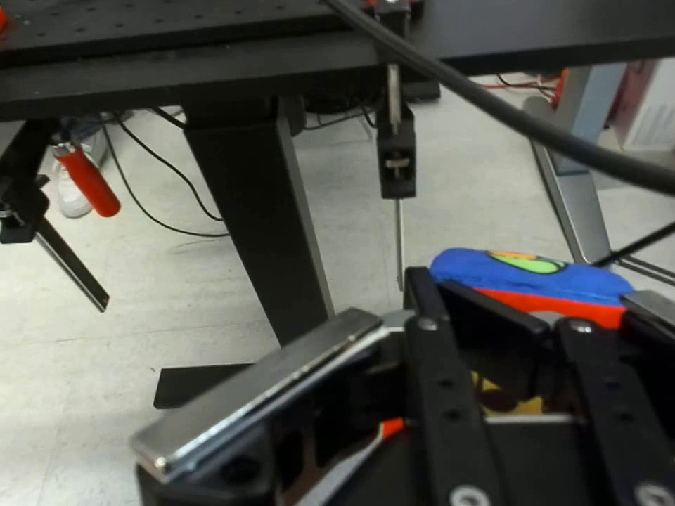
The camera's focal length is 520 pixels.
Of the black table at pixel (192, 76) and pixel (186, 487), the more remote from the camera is the black table at pixel (192, 76).
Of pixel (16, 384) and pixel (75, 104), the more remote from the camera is pixel (16, 384).
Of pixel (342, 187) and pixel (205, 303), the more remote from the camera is pixel (342, 187).
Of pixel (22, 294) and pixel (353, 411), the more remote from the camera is pixel (22, 294).
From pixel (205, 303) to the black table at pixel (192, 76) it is 82.7 cm.
